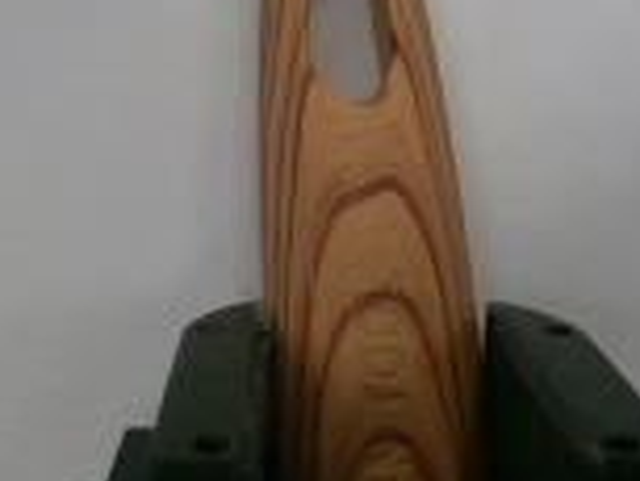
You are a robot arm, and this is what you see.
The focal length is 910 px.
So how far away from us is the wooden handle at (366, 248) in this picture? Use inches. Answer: 3.5
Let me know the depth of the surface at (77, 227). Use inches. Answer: 4.2
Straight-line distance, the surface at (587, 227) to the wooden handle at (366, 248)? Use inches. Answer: 1.4
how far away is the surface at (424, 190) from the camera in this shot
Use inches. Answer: 3.6
